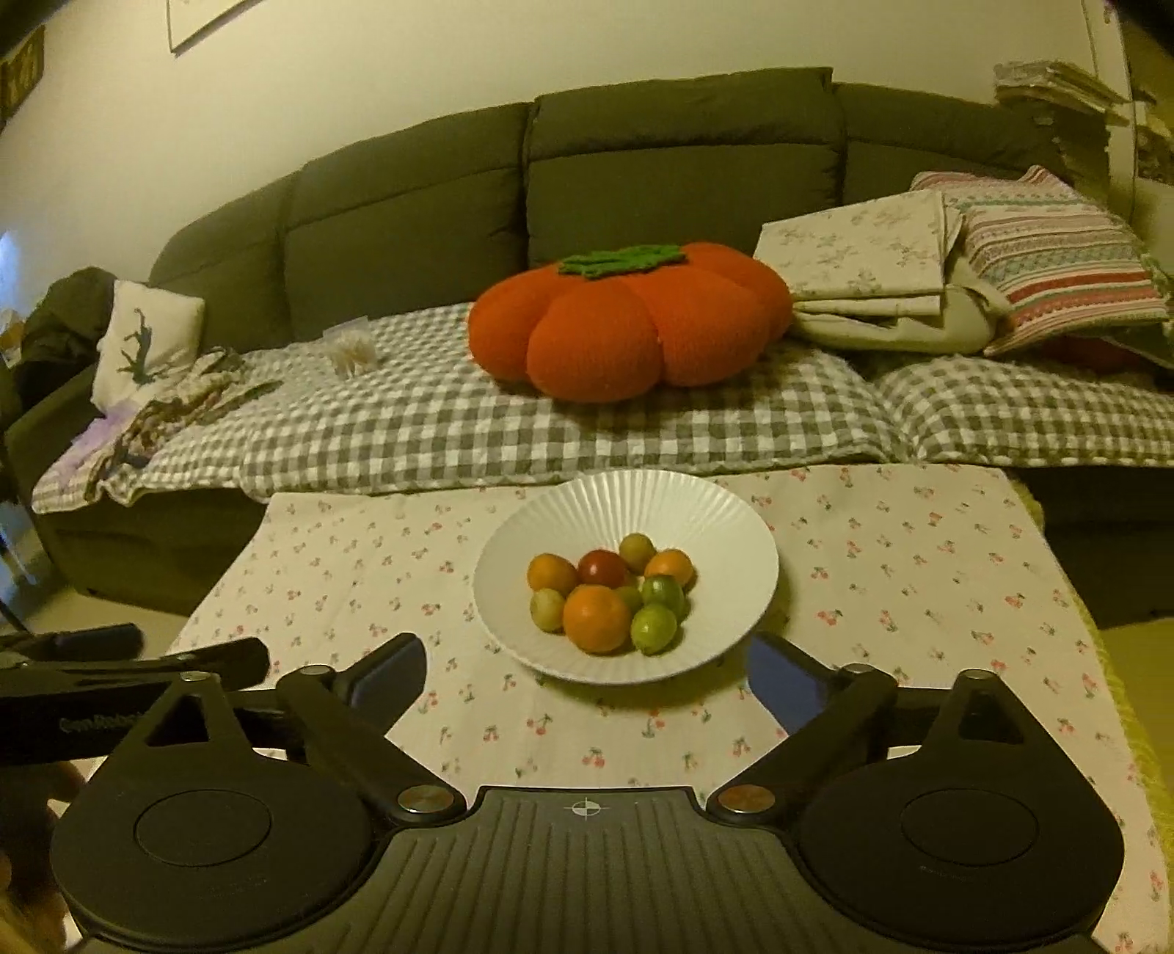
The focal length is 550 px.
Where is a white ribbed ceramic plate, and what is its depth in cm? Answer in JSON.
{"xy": [742, 558], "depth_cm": 37.3}
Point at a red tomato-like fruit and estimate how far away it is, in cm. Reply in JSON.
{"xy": [602, 567], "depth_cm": 38.2}
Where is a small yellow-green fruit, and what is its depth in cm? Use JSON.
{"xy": [547, 610], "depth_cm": 34.7}
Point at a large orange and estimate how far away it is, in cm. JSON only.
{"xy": [596, 618], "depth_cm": 32.1}
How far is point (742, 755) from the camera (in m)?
0.28
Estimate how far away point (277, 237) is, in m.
1.00
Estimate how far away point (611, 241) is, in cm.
89.1
